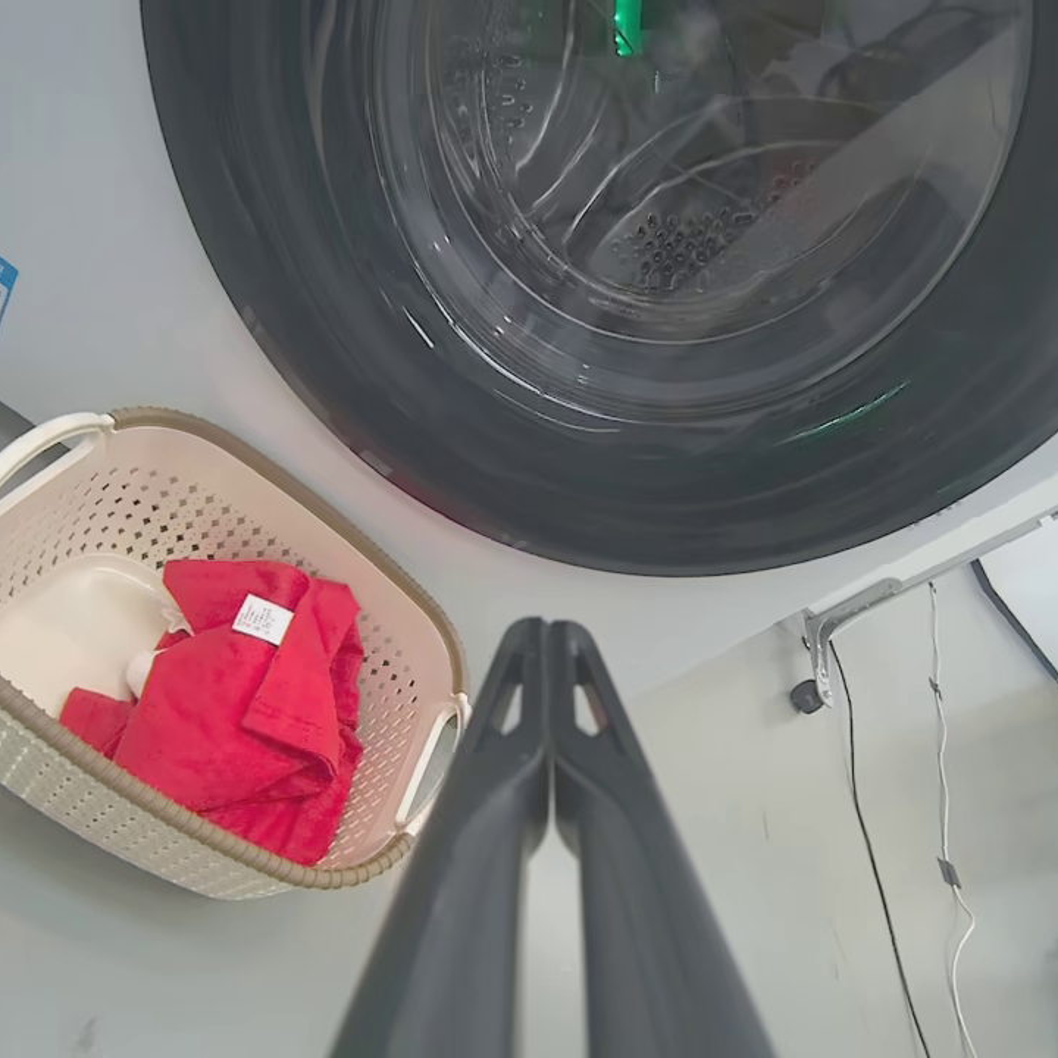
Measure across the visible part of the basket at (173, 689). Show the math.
Actual span ≈ 23.2 cm
Endpoints: (78, 832), (306, 490)
Apparent span = √((306 - 78)² + (832 - 490)²) = 411 px
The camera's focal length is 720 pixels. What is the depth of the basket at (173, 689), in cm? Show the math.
Distance from the camera = focal length · actual span / apparent span = 720 · 23.2 / 411 = 40.6 cm
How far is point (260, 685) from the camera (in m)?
0.417
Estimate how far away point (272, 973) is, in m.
0.449
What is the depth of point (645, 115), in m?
0.351
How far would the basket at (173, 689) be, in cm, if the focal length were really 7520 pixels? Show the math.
Distance from the camera = focal length · actual span / apparent span = 7520 · 23.2 / 411 = 424.5 cm
